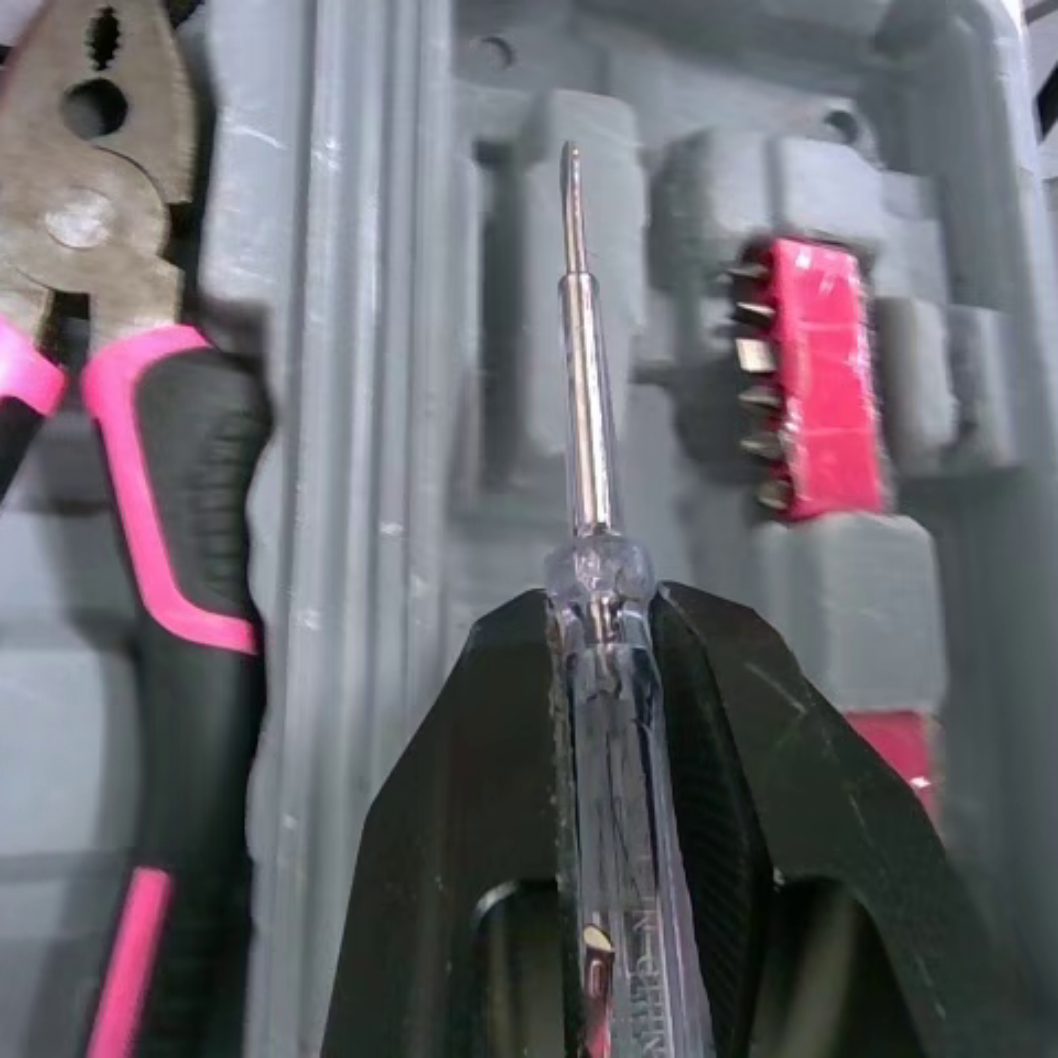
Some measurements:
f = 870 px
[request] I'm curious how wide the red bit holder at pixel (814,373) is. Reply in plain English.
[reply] The red bit holder at pixel (814,373) is roughly 2.0 centimeters across.
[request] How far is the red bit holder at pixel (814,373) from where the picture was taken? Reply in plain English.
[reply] The red bit holder at pixel (814,373) lies at roughly 13.6 centimeters from the camera.
